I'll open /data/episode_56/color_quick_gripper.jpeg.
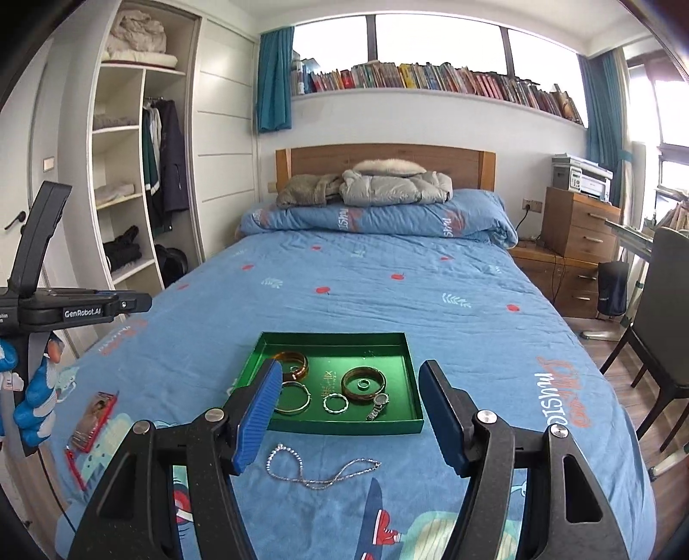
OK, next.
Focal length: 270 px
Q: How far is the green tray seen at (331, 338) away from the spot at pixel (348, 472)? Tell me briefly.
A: ~283 mm
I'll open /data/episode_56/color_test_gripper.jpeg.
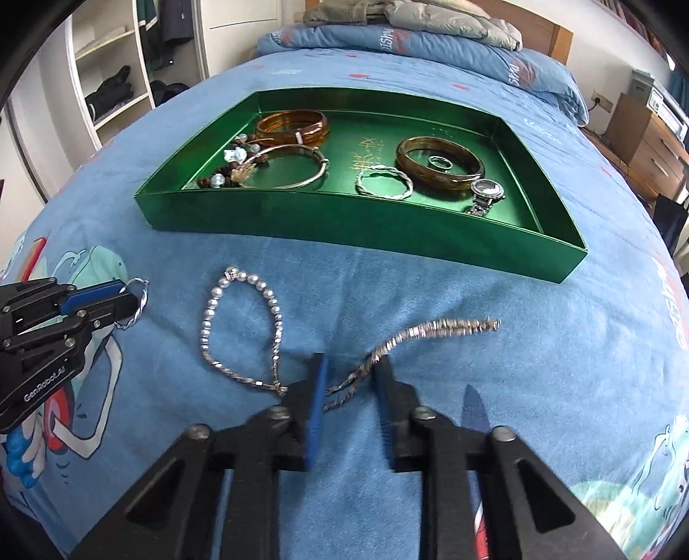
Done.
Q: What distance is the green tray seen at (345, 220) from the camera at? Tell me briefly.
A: It's 132 mm away.
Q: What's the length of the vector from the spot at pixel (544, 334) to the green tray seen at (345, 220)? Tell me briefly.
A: Somewhere around 127 mm.
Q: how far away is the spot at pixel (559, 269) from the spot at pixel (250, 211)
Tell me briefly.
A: They're about 188 mm apart.
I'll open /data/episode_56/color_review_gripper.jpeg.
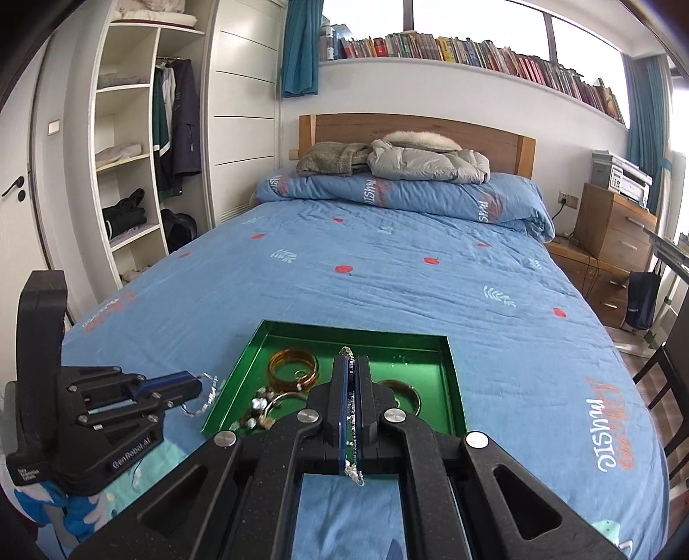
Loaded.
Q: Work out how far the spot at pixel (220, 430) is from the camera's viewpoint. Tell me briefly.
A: Roughly 269 mm from the viewpoint.
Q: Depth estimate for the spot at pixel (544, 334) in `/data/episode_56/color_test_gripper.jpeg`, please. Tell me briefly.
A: The camera is 119 mm from the spot at pixel (544, 334) in `/data/episode_56/color_test_gripper.jpeg`.
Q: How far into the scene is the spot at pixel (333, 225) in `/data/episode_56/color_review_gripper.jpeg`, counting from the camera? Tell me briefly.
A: Its depth is about 945 mm.
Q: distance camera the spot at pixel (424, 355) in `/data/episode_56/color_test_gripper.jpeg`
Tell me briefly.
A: 114 mm.
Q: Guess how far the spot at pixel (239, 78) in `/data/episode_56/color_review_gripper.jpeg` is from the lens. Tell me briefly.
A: Roughly 1118 mm from the viewpoint.
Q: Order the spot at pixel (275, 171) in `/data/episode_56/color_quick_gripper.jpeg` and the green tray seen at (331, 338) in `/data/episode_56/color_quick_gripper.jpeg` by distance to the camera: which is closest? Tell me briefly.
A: The closer one is the green tray seen at (331, 338) in `/data/episode_56/color_quick_gripper.jpeg`.
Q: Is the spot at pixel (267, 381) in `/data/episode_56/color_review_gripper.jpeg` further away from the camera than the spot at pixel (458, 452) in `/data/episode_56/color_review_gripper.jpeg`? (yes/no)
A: Yes
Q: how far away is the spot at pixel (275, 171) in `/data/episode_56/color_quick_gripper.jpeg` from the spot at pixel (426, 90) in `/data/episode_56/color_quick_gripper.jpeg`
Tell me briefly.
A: 1295 mm
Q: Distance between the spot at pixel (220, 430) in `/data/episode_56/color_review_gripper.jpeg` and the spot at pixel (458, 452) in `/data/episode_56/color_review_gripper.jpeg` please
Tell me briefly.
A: About 307 mm, straight-line.
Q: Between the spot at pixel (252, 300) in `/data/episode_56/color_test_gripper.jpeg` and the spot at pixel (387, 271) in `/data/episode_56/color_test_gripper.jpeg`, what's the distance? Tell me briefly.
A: The distance is about 71 mm.
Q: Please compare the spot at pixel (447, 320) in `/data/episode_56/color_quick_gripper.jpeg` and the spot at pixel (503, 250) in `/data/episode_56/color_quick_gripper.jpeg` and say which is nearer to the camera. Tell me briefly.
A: It's the spot at pixel (447, 320) in `/data/episode_56/color_quick_gripper.jpeg`.
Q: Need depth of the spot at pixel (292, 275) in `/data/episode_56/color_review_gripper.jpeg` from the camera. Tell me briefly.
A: 614 mm, roughly.
